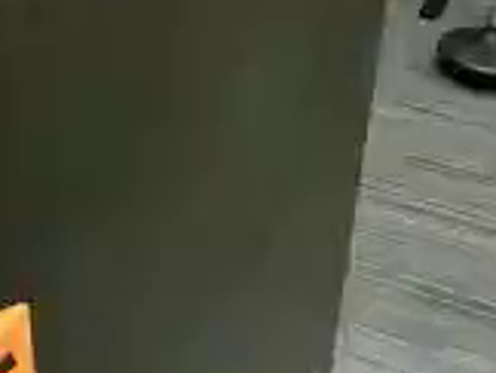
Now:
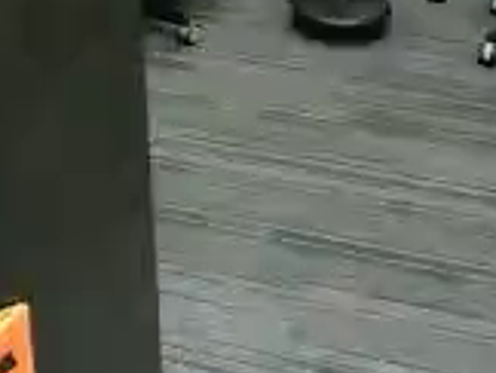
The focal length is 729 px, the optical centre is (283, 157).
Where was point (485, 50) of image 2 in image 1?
out of view
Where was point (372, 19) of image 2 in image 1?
out of view
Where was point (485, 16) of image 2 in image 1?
out of view
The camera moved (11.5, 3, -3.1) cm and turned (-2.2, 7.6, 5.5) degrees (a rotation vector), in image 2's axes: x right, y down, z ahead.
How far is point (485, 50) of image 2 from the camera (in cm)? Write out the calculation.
Same point in image 1: out of view, so can't triangulate
Depth ≈ 218.3 cm
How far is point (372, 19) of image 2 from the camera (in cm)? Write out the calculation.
Same point in image 1: out of view, so can't triangulate
Depth ≈ 223.5 cm
